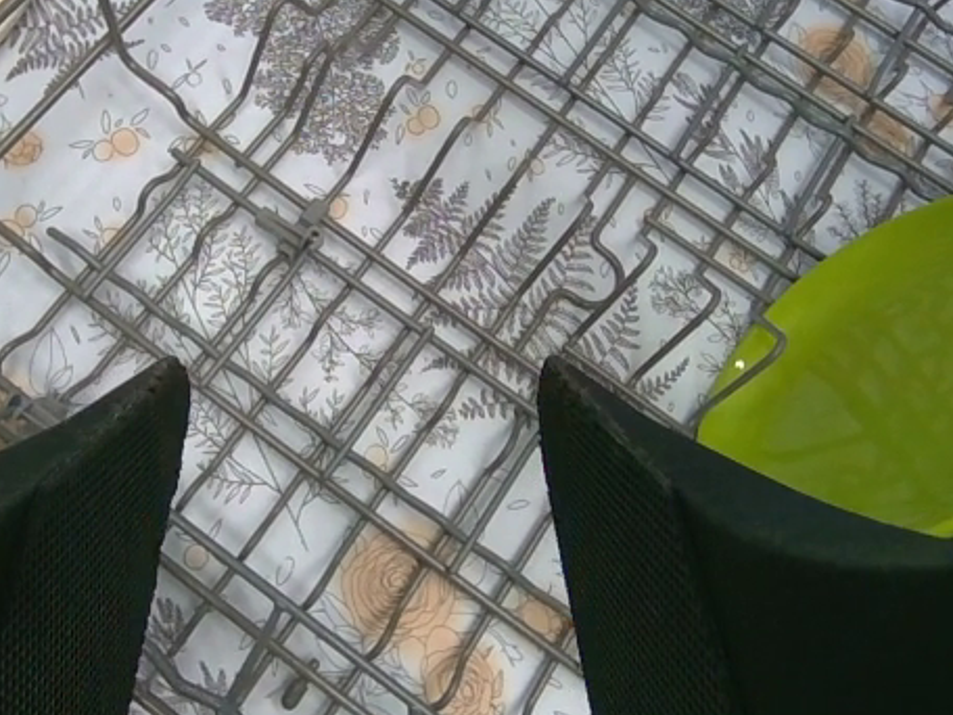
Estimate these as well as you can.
Prompt: If I nudge the gripper to the left, will it move away from the rack at (717, 74)?
Response: Yes.

Prompt: I'm trying to figure out the layout here. Is the rack at (717, 74) on the left or the right of the lime green plate at (891, 412) in the photo?
Response: left

Prompt: With the lime green plate at (891, 412) as the reference, is the rack at (717, 74) down or up on screen?
Response: up

